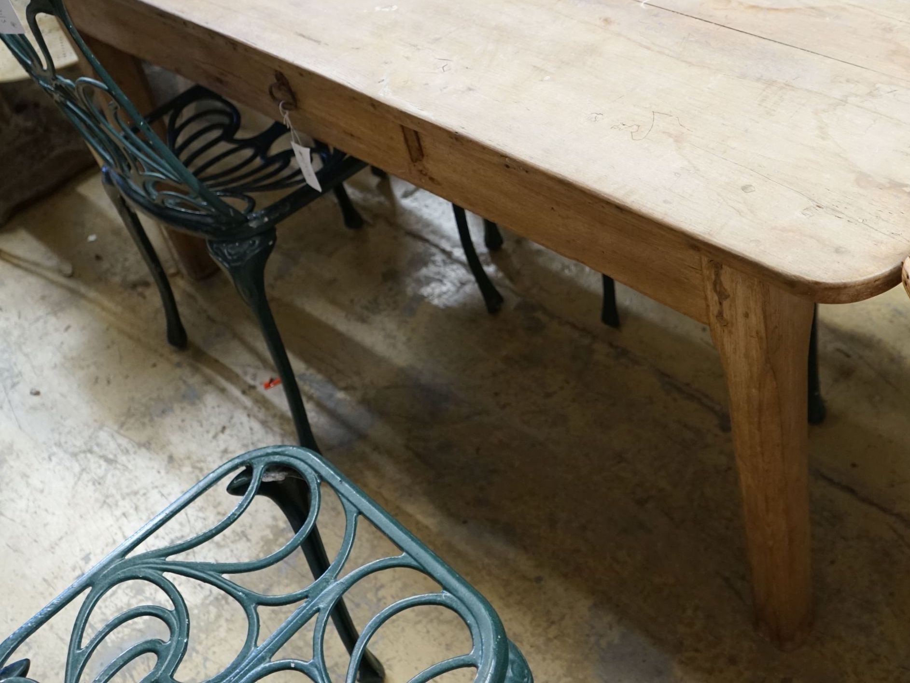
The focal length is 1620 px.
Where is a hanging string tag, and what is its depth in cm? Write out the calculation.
Location: (301, 152)
Endpoints: (280, 102), (317, 191)
Size in the image = sqrt((317 - 280)^2 + (191 - 102)^2) = 96 px
True size ≈ 15.5 cm
Distance from the camera = focal length * true size / size in the image = 1620 * 15.5 / 96 = 261.6 cm
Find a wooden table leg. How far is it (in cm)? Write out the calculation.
Location: (769, 436)
Endpoints: (747, 275), (791, 644)
Size in the image = sqrt((791 - 747)^2 + (644 - 275)^2) = 372 px
True size ≈ 52.7 cm
Distance from the camera = focal length * true size / size in the image = 1620 * 52.7 / 372 = 229.5 cm
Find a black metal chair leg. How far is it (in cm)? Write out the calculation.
Location: (254, 294)
Endpoints: (236, 241), (317, 450)
Size in the image = sqrt((317 - 236)^2 + (450 - 241)^2) = 224 px
True size ≈ 38.3 cm
Distance from the camera = focal length * true size / size in the image = 1620 * 38.3 / 224 = 277.0 cm
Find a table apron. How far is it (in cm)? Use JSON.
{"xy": [408, 151], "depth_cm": 238.5}
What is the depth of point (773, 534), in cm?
241.9
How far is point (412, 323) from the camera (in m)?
3.319
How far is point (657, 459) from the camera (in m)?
2.943
